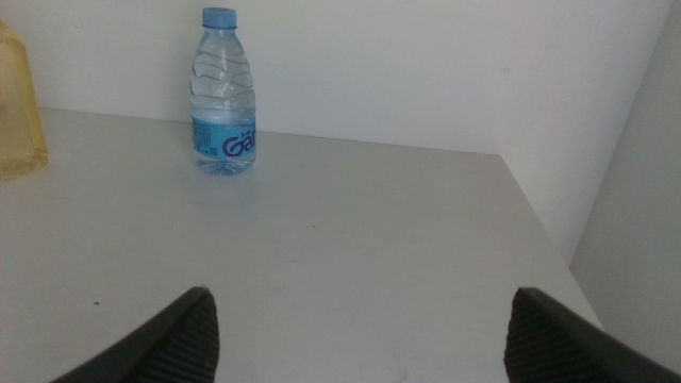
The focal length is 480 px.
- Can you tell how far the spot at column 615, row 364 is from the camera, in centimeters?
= 8.0
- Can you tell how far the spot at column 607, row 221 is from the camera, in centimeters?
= 65.8
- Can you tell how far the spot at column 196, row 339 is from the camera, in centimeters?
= 10.3
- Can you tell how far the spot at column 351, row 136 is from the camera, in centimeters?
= 64.8
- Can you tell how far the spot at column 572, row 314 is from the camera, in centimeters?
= 10.0
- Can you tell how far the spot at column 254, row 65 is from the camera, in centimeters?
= 60.3
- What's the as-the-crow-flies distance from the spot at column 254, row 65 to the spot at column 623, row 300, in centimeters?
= 54.8
